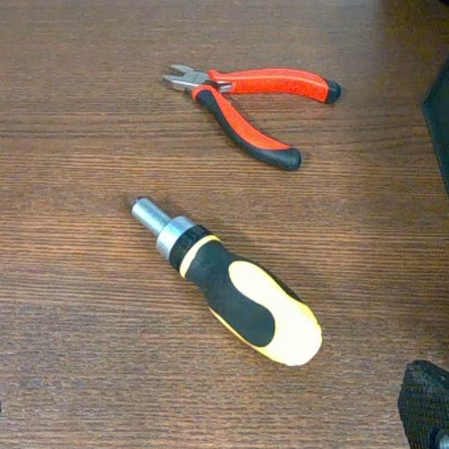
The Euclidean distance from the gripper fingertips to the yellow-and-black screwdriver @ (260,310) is 8.1 cm.
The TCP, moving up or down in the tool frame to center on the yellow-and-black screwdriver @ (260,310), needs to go 3.1 cm down.
